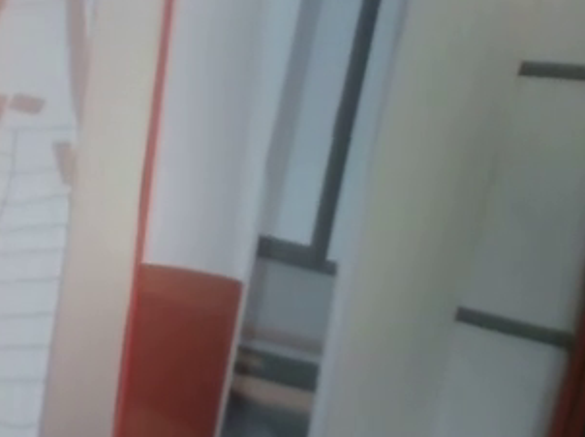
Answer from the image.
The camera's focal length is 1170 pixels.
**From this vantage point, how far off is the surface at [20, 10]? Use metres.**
0.172 metres

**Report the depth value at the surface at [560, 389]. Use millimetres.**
168 millimetres

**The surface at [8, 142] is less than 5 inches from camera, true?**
no

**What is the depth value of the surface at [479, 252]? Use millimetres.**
180 millimetres

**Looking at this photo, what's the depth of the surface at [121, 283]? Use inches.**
6.6 inches

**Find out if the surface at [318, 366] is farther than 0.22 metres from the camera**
no

